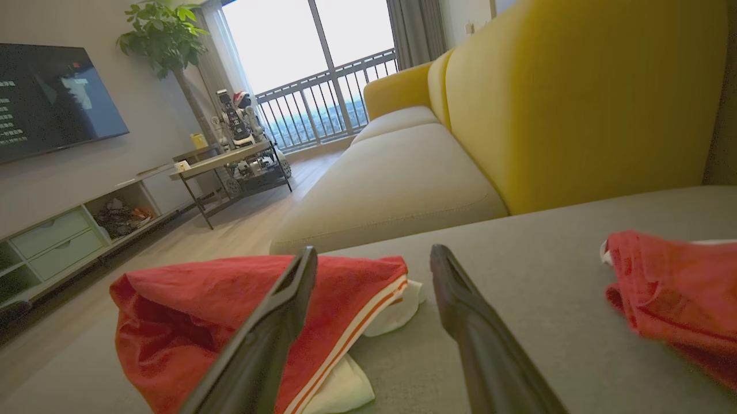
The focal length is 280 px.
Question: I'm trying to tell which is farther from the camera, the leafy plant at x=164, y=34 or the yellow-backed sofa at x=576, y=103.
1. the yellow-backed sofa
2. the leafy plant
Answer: 2

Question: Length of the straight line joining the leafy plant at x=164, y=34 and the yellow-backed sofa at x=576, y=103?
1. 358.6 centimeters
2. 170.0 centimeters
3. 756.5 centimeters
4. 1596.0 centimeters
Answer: 1

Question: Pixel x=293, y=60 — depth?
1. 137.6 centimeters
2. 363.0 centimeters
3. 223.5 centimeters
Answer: 2

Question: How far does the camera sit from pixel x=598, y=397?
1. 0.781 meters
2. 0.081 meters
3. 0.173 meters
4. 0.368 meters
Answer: 3

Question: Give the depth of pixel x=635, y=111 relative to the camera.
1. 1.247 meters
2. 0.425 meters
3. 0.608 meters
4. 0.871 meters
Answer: 2

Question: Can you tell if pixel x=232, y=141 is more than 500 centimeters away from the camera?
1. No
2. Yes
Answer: 1

